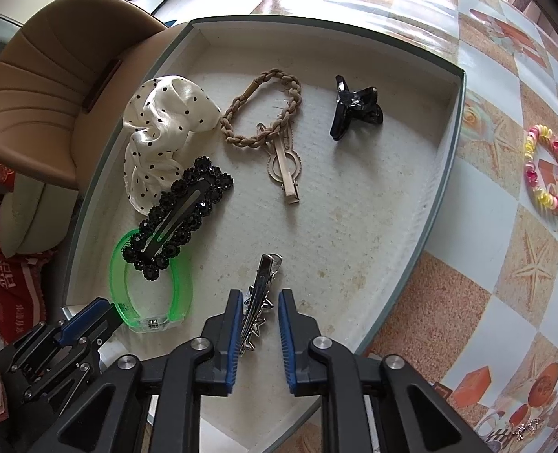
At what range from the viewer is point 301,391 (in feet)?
0.201

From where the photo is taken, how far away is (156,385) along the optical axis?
5.5cm

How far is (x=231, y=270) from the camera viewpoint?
0.139 metres

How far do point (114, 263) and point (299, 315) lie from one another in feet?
0.495

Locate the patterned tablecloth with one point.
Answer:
[501, 263]

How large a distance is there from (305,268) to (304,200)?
3.7 centimetres

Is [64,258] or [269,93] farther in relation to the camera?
[64,258]

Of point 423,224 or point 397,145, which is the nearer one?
point 423,224

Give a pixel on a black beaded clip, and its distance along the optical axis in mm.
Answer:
(178, 220), 131 mm

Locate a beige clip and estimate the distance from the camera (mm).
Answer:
[285,165], 132 mm

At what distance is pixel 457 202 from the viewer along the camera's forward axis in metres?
0.112

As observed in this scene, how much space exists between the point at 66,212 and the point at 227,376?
133.6cm

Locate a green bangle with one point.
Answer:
(118, 278)

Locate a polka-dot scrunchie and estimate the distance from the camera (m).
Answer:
(163, 125), 0.105 m

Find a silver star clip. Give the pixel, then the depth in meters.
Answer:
(259, 303), 0.125 meters

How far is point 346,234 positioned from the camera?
12.5cm

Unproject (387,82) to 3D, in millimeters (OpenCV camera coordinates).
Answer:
(72, -93, 124)

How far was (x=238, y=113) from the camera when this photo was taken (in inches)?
5.87

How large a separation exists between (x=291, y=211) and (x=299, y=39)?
0.123 meters

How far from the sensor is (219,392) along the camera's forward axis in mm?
59

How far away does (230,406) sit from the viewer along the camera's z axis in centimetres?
13.0

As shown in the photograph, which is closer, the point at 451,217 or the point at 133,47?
the point at 451,217

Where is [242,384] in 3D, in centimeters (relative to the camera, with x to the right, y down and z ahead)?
(-2.2, 10.1, 13.0)
